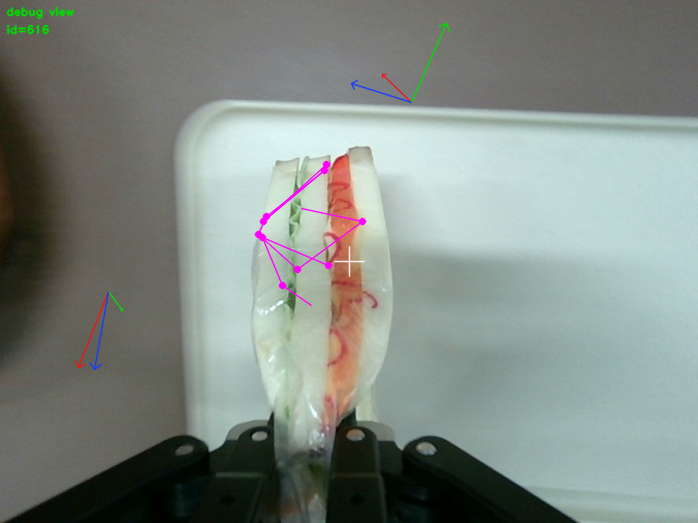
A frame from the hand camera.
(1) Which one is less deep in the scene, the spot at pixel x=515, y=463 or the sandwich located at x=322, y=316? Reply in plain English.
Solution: the sandwich located at x=322, y=316
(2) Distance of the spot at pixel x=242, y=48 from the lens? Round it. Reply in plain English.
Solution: Around 25 centimeters.
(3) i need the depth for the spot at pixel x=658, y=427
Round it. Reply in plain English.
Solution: Roughly 28 centimeters.
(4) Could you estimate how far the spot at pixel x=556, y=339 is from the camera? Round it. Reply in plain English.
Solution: It's roughly 27 centimeters from the lens.
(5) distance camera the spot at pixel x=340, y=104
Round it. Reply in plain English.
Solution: Approximately 25 centimeters.
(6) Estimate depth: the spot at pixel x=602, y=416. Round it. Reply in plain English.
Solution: Depth: 28 centimeters.
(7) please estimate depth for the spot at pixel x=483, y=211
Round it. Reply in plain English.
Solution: I'd say 26 centimeters.
